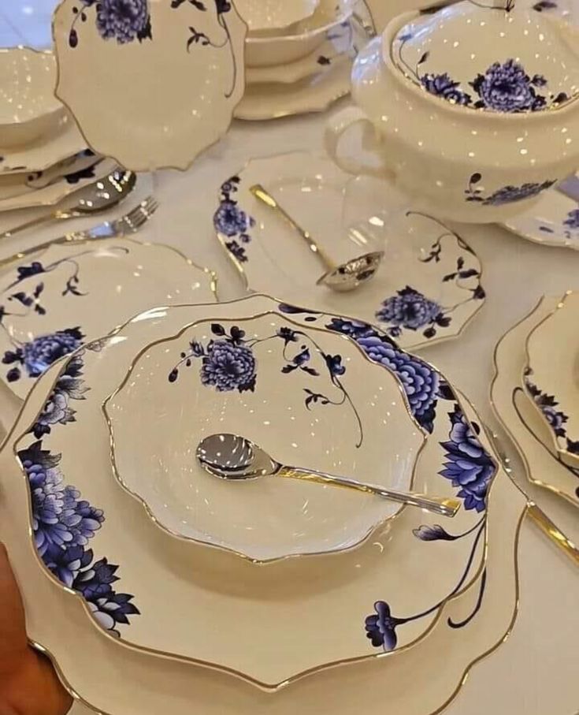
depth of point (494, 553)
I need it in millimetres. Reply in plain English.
The distance from the camera to point (494, 553) is 731 millimeters.
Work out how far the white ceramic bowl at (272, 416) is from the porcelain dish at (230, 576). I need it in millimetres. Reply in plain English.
distance from the white ceramic bowl at (272, 416) to the porcelain dish at (230, 576) is roughly 116 millimeters
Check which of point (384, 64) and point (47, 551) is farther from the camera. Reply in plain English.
Ranking point (384, 64) and point (47, 551) by depth, the farther comes out as point (384, 64).
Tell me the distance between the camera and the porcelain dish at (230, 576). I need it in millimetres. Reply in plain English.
The porcelain dish at (230, 576) lies at roughly 692 millimeters from the camera.
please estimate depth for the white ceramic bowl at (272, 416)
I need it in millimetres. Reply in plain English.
The z-distance from the camera to the white ceramic bowl at (272, 416) is 770 millimeters.
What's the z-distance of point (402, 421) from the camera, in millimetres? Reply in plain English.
Relative to the camera, point (402, 421) sits at a depth of 733 millimeters.
